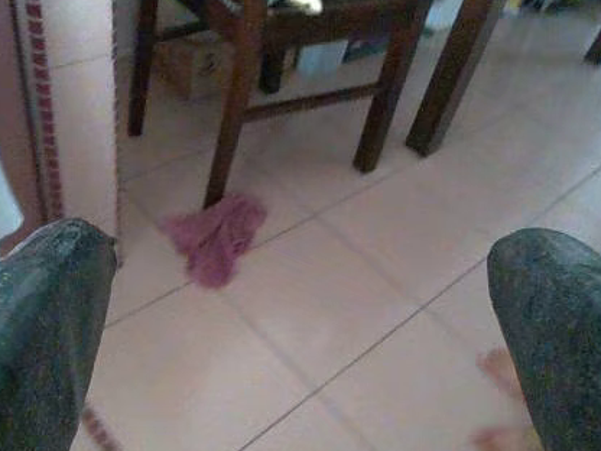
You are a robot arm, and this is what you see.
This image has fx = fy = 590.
How much is the distance from the point at x=385, y=15 to the rag seen at x=217, y=234?
49.2 cm
Please determine whether the point at x=36, y=20 is closer to the camera than the rag seen at x=217, y=234. (Y/N)
Y
What's the distance from my viewpoint to the point at x=385, y=15?
100.4 cm
Who is nearer to the camera, the point at x=18, y=328 or the point at x=237, y=259?
The point at x=18, y=328
Tell me the distance from the viewpoint to the point at x=465, y=418.
94.9 cm
